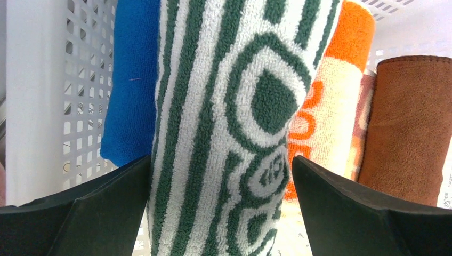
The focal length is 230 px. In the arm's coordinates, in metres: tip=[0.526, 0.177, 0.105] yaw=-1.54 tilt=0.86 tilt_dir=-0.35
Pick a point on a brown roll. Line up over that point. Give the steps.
Brown roll: at (410, 122)
Spot straight below the gripper: (223, 160)
Offset right in the image ≈ 0.190 m
Offset up in the image ≈ 0.021 m
Image right, in the arm's axes = (cos(yaw), sin(yaw)) = (cos(-1.54), sin(-1.54)) = (0.031, -1.000)
Image up, in the arm's axes = (-sin(yaw), cos(yaw)) = (1.000, 0.031)
Move = offset right × image right + offset up × image up = 0.190 × (0.031, -1.000) + 0.021 × (1.000, 0.031) = (0.027, -0.189) m
New position = tip + move = (0.526, 0.177) + (0.027, -0.189) = (0.553, -0.012) m
Distance to move = √(0.027² + (-0.189)²) = 0.191 m
Already lined up (within 0.02 m)? 0.191 ≥ 0.02, so no
